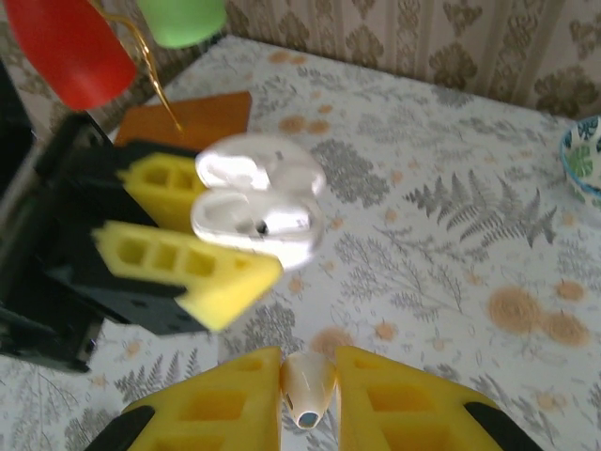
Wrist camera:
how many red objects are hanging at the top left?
There is one red object at the top left.
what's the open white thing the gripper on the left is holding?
An earbud charging case
I'd like to know the distance between the white held earbud at (308, 387) and point (114, 193).
0.108 m
Let me check the distance from point (85, 60) to point (444, 119).
0.417 m
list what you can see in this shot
Yellow and black gripper fingers, a white earbud, an open white earbud case, a red object and a green one, a gold-coloured wire, a brown flat item, part of a patterned bowl, a botanical-print tablecloth and patterned wallpaper.
